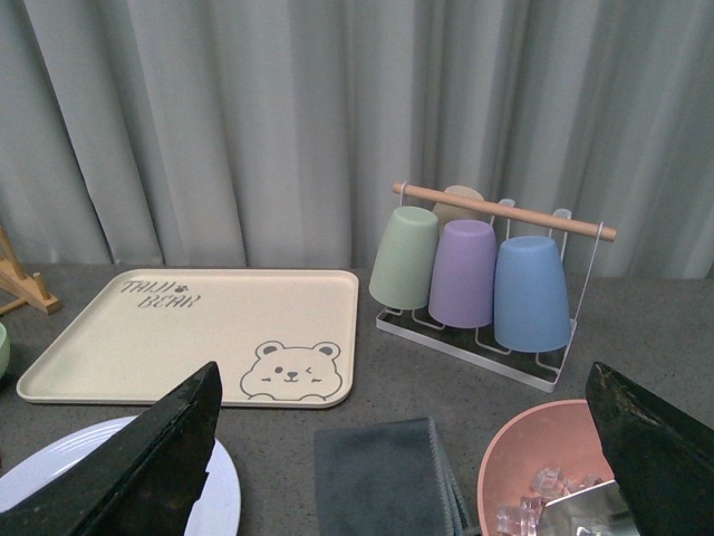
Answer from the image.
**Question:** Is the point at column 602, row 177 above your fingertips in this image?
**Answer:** yes

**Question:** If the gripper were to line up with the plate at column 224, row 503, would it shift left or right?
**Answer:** left

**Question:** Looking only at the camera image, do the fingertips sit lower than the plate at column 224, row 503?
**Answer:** no

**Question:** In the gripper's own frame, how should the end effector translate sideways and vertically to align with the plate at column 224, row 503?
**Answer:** left 0.116 m; down 0.270 m

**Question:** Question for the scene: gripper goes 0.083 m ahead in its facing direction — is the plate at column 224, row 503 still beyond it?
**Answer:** yes

